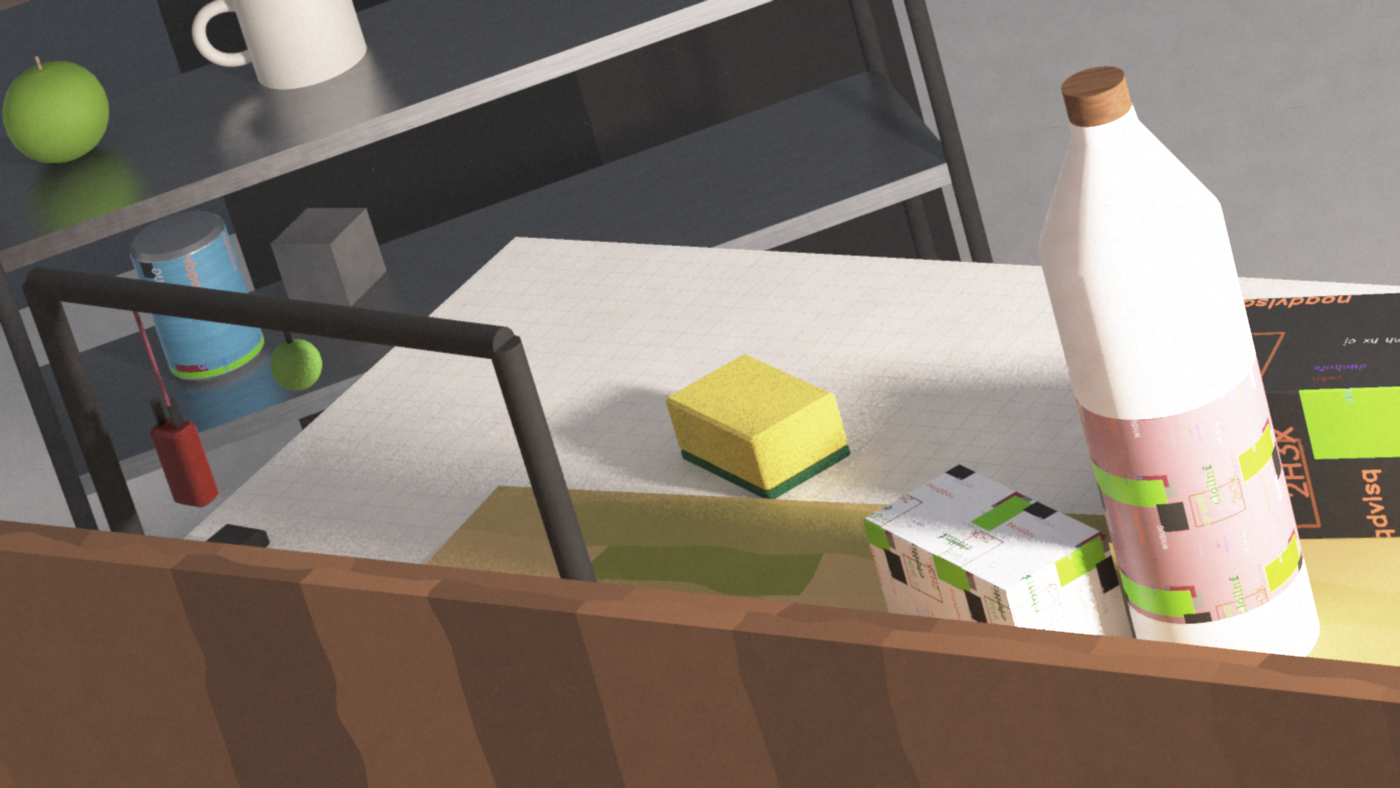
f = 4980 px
Estimate depth: the plug at 182,457.
264 cm
Estimate depth: the box at 994,559.
241 cm
The plug at 182,457 and the ball at 296,365: distance?
14 cm
Taking depth into account, what's the distance between the spot at 1303,523 and the box at 994,559?
18 cm
